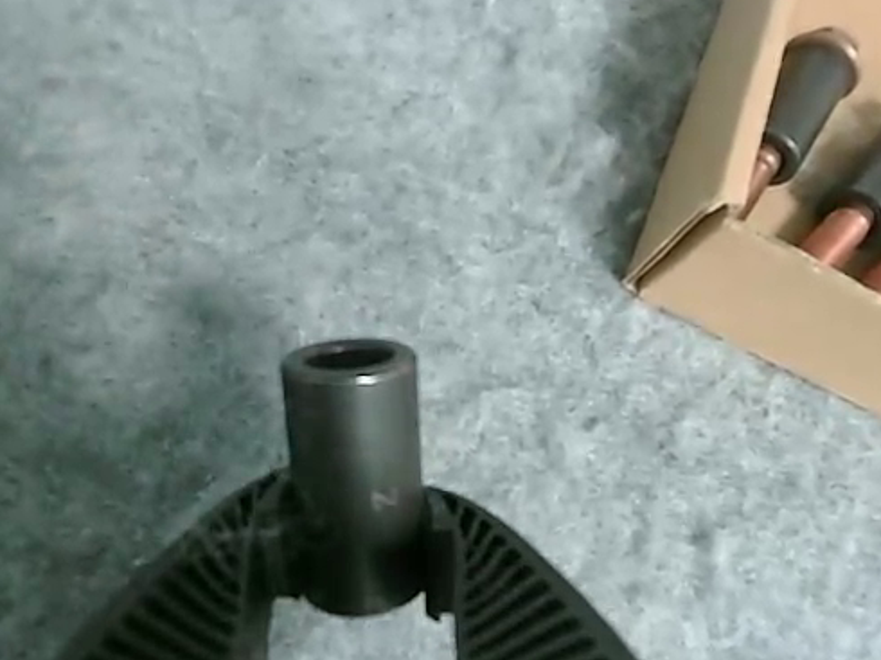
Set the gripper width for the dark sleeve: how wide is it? 1.7 cm
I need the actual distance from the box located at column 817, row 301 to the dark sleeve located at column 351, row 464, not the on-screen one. 11.2 cm
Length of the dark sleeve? 3.7 cm
